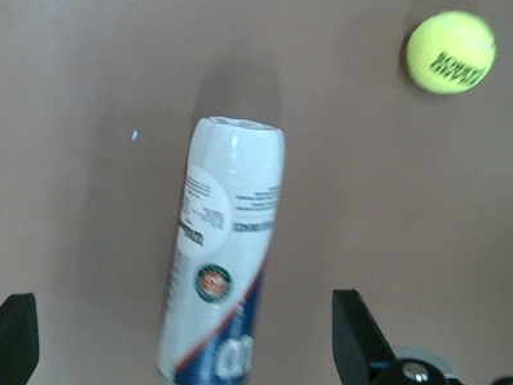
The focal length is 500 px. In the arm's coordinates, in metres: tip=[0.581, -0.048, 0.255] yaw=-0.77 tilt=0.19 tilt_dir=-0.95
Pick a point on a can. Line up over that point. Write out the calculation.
Can: at (222, 258)
Where the gripper would land: (142, 145)
Error right in the image ≈ 0.052 m
Error up in the image ≈ -0.074 m
Image right, in the arm's axes = (cos(yaw), sin(yaw)) = (cos(-0.77), sin(-0.77)) = (0.718, -0.696)
Image up, in the arm's axes = (-sin(yaw), cos(yaw)) = (0.696, 0.718)
Move = error right * image right + error up * image up = 0.052 * (0.718, -0.696) + (-0.074) * (0.696, 0.718) = (-0.014, -0.089) m
Target = tip + move = (0.581, -0.048) + (-0.014, -0.089) = (0.567, -0.137) m
Distance to move = sqrt((-0.014)^2 + (-0.089)^2) = 0.090 m
Lined up before the move (within 0.02 m)? 0.090 >= 0.02, so no
